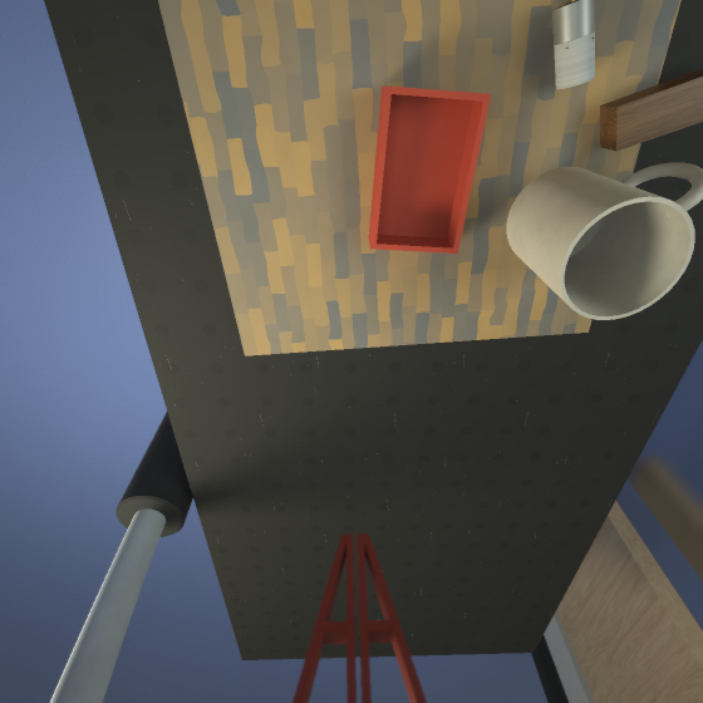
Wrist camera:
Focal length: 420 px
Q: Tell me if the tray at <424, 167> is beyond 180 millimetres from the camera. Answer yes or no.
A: yes
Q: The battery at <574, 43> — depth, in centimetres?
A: 29.3
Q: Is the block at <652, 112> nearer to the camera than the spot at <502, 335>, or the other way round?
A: block at <652, 112>
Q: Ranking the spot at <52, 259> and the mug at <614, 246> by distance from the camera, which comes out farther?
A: spot at <52, 259>
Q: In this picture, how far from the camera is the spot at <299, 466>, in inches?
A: 21.8
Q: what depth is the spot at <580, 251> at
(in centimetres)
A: 39.6
